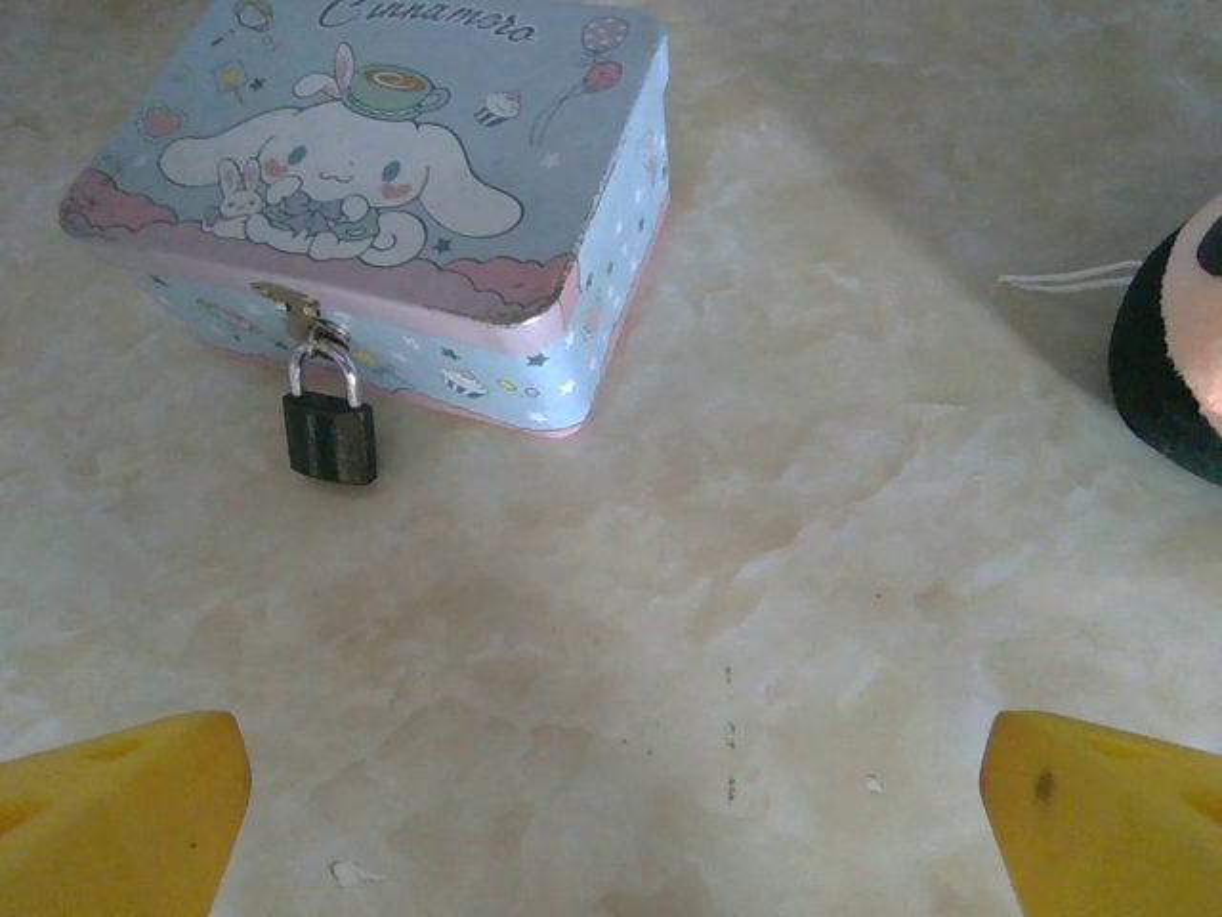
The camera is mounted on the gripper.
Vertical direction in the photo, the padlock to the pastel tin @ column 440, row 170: up.
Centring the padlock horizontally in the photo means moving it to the right.
